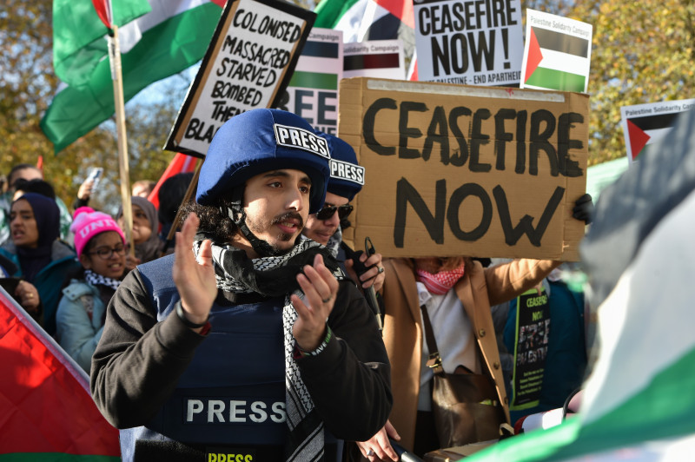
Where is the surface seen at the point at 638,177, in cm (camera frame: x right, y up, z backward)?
(32, 6, -87)

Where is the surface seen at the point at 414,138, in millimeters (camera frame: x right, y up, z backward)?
(304, 418, -3564)

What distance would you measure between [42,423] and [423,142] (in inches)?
77.2

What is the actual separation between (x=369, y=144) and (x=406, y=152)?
0.17 m

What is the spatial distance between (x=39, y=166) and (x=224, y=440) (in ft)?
22.8

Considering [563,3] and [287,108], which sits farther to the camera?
[563,3]

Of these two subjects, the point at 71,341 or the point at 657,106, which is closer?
the point at 71,341

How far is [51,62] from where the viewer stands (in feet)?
67.7

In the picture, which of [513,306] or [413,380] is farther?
[513,306]

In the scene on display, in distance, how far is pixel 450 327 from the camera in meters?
3.76

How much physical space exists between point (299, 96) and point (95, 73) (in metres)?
1.99

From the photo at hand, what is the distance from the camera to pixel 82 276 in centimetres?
461

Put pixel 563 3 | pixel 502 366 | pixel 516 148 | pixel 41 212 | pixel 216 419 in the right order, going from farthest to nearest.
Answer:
pixel 563 3 → pixel 41 212 → pixel 502 366 → pixel 516 148 → pixel 216 419

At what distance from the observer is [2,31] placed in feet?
65.1

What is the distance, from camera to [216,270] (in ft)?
7.19

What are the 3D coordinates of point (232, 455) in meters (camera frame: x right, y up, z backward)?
(-0.30, -0.59, -2.08)

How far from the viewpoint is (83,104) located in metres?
6.45

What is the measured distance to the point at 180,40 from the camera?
21.5ft

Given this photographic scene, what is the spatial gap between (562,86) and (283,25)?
1914mm

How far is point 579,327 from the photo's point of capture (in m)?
4.91

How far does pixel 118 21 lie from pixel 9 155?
16.0 meters

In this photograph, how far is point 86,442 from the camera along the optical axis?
2.98m

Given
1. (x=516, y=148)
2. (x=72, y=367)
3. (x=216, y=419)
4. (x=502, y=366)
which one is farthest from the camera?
(x=502, y=366)
